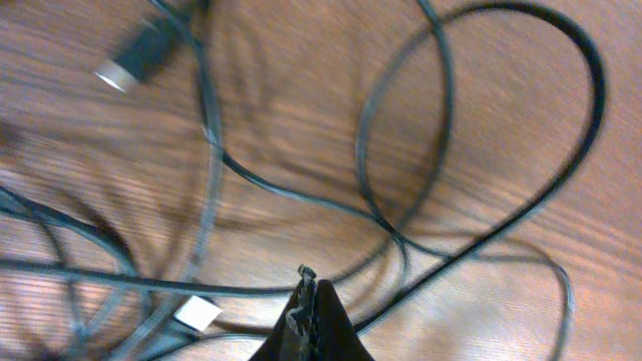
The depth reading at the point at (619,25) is 0.20 metres.
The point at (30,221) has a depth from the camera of 0.12 metres.
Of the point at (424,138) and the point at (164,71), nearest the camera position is the point at (164,71).
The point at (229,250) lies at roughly 0.15 metres from the camera.
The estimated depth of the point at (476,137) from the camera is 0.18 metres.
